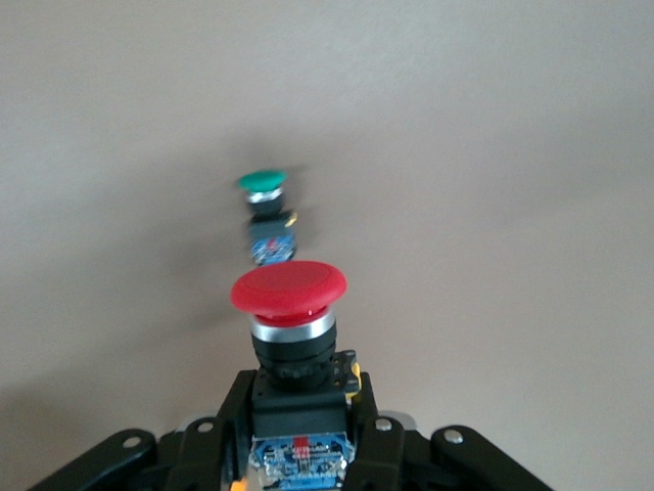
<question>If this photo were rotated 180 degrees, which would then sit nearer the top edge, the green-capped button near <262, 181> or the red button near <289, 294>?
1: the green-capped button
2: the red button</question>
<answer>2</answer>
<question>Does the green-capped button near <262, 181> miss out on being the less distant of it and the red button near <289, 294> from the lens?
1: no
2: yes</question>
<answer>2</answer>
